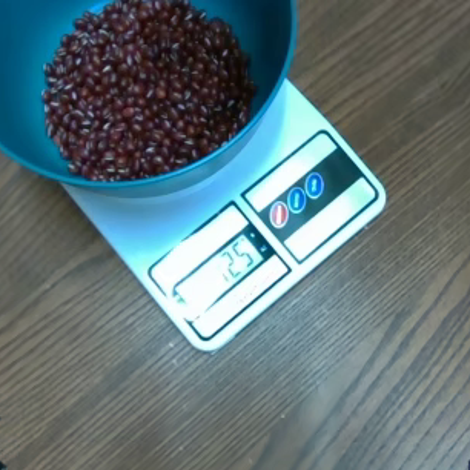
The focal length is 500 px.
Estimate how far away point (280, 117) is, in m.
0.312
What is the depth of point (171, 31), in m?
0.287
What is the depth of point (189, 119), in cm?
27.5
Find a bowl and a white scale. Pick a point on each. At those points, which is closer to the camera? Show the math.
Bowl: pixel (3, 31), depth ≈ 26.6 cm
White scale: pixel (218, 244), depth ≈ 29.9 cm
Depths: 26.6 < 29.9
Answer: bowl
